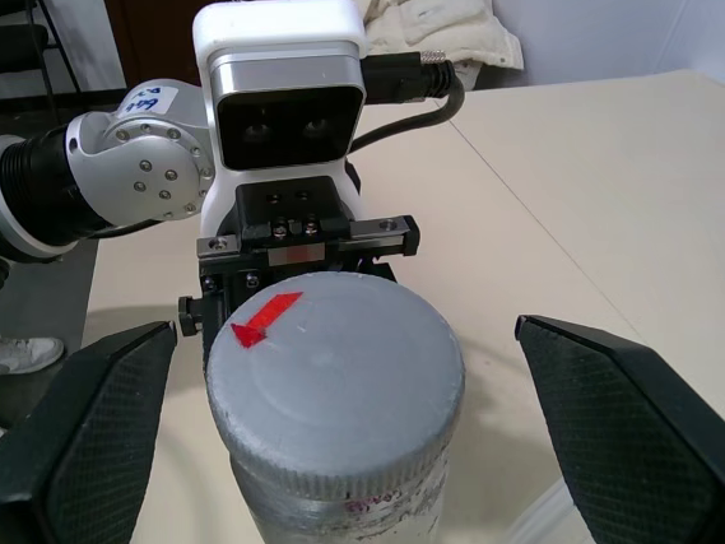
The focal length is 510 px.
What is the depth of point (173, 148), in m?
0.225
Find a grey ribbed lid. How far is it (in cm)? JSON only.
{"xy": [333, 409], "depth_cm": 7.9}
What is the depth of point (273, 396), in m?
0.081
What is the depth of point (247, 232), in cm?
15.8
